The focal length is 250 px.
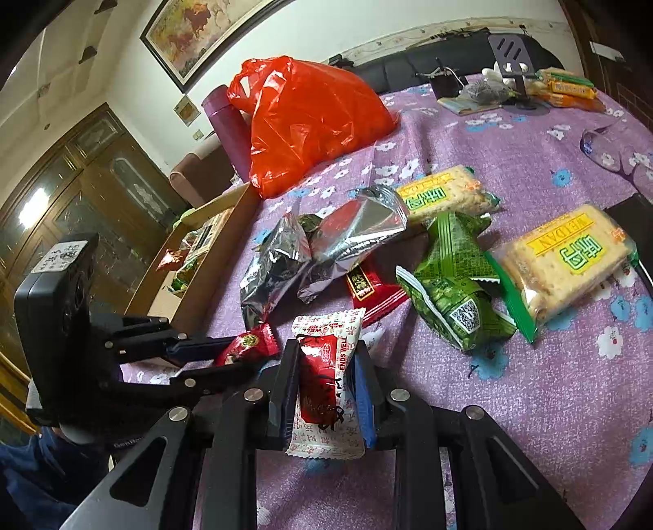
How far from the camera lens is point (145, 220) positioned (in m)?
2.734

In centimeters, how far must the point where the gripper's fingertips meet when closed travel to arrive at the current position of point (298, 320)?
2.1

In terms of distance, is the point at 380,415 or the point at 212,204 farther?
the point at 212,204

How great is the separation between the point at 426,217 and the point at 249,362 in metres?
0.164

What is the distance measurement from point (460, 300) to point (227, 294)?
0.233m

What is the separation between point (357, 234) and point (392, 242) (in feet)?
0.154

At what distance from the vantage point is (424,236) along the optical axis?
17.0 centimetres

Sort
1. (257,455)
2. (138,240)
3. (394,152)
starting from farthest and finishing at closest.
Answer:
(138,240), (394,152), (257,455)

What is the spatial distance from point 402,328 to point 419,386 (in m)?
0.037

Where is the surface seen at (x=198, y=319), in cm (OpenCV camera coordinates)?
(-13.5, 4.2, 24.7)

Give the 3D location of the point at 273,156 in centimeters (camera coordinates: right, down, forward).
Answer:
(-7.4, -18.7, 34.1)

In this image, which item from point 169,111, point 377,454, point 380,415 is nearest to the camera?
point 380,415

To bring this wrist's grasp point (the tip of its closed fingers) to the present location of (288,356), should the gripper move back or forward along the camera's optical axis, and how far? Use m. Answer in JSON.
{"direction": "back", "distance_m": 0.026}

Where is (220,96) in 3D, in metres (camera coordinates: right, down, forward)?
(-0.195, -0.353, 0.354)

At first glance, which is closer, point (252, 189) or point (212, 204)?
point (252, 189)

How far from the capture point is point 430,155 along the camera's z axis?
0.232 m

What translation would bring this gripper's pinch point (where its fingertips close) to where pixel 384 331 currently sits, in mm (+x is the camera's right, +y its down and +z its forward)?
(35, -7, 13)

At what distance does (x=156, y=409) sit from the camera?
10.8 cm

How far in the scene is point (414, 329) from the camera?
13.3cm

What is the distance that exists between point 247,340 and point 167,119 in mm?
3269

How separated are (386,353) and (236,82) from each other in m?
0.479

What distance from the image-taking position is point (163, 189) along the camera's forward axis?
2.920 metres

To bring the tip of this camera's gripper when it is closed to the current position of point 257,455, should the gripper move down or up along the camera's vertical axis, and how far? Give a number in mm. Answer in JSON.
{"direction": "down", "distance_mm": 71}

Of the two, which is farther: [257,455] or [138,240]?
[138,240]

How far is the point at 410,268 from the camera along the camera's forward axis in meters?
0.157

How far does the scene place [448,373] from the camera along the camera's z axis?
10.7 centimetres

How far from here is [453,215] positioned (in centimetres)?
12.6
